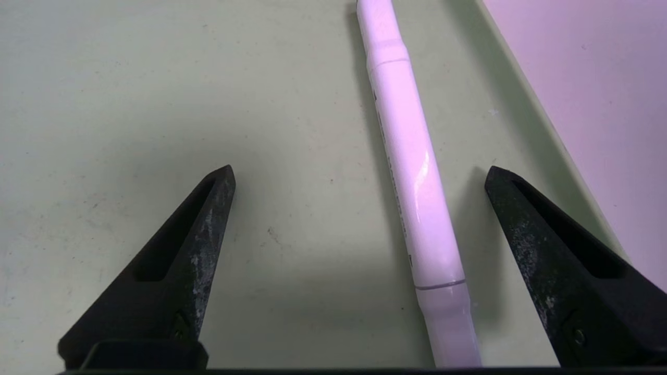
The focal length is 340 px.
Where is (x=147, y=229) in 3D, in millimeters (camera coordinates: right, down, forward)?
(-67, 14, 121)

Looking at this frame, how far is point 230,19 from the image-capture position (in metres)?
0.135

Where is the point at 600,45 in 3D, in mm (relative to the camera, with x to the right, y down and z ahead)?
(104, -57, 130)

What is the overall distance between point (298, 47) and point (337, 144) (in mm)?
43

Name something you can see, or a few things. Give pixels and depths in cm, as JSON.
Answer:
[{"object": "slim white marker pen", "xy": [411, 177], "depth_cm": 11.1}]

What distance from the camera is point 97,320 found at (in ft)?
0.213

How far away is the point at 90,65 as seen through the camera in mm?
133

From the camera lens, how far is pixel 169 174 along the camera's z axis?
0.124 metres

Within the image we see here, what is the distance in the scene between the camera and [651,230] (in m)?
0.117

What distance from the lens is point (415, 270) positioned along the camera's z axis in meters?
0.110

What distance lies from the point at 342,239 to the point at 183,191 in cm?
6.1

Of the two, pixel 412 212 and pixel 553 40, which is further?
pixel 553 40

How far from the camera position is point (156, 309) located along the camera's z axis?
6.7cm

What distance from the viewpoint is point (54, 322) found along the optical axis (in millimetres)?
116

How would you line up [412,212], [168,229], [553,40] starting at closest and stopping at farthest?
[168,229], [412,212], [553,40]

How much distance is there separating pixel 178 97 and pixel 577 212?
0.153 metres

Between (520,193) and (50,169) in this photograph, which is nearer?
(520,193)

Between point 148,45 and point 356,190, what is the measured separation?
0.102 m
